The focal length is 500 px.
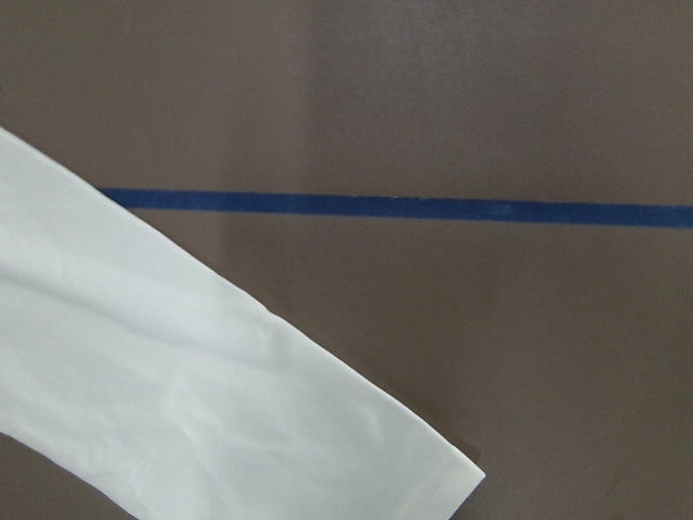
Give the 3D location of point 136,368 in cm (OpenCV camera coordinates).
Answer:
(-10.4, 5.4, 24.9)

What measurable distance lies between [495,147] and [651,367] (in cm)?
12.3

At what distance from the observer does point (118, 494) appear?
25.0 centimetres

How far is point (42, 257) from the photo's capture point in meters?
0.252

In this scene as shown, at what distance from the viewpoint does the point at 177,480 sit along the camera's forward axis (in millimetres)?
248

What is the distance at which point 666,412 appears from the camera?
22.9cm

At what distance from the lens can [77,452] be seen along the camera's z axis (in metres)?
0.253

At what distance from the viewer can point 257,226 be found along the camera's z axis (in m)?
0.248

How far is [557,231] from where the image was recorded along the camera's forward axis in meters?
0.233

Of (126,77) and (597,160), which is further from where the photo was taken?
(126,77)

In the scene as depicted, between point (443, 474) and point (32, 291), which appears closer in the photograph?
point (443, 474)

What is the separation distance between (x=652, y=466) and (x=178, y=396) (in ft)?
0.736

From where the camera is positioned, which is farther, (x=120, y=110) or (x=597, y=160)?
(x=120, y=110)

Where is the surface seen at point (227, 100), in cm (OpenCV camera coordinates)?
(-5.9, -7.9, 25.0)

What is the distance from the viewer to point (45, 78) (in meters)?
0.260

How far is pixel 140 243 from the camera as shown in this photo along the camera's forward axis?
0.250m

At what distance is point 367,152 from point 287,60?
61mm

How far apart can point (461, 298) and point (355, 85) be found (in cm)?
11.5

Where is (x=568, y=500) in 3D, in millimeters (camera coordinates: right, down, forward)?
(103, 112, 233)

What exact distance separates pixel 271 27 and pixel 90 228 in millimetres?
135

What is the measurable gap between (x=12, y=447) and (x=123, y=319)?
95 millimetres
